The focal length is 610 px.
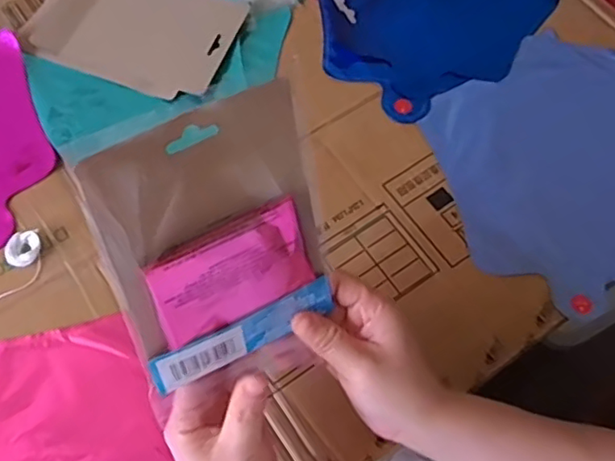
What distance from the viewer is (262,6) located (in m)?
0.607

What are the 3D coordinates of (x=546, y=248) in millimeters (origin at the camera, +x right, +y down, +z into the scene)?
(197, 15, 515)

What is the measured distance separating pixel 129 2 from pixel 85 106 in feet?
0.420

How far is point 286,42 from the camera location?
590 mm

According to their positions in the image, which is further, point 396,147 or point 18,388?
point 396,147

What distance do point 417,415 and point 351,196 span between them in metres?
0.207

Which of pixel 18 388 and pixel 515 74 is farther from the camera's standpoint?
pixel 515 74

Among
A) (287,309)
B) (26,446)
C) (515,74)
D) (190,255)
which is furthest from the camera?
(515,74)

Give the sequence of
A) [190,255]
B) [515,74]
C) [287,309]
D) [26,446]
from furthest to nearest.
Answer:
[515,74] > [26,446] > [287,309] > [190,255]

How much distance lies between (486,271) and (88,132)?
364 millimetres

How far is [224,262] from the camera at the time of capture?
0.320 meters

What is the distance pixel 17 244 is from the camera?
48.7cm

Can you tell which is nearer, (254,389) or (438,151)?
(254,389)

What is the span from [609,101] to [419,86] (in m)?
0.175

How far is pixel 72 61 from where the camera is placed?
1.900 feet

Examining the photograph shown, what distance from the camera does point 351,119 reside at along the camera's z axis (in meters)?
0.554

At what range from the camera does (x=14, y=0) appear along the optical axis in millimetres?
622

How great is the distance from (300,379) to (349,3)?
0.378 metres

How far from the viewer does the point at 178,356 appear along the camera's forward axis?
0.337 metres

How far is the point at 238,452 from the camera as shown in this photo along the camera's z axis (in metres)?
0.341

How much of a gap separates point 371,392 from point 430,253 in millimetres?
173

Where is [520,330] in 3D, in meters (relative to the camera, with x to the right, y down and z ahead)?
(0.167, 0.078, 0.488)

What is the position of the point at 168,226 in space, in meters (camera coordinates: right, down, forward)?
(-0.070, -0.002, 0.305)
